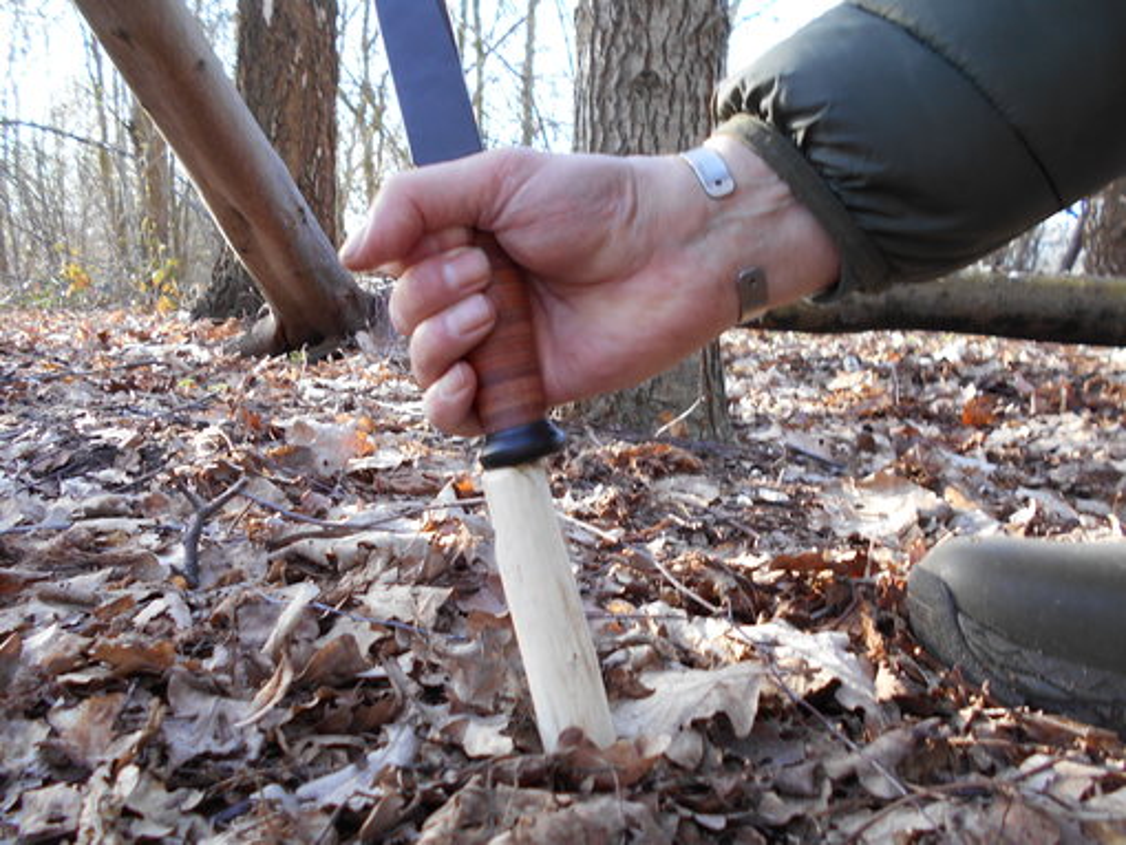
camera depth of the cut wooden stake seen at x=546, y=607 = 40 centimetres
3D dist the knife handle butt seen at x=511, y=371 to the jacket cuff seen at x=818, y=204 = 16 centimetres
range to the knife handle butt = 41 centimetres
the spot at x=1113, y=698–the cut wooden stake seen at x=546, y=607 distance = 25 centimetres
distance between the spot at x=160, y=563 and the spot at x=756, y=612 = 28 centimetres
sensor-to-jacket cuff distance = 48 centimetres
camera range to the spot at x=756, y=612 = 54 centimetres
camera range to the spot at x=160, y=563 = 55 centimetres
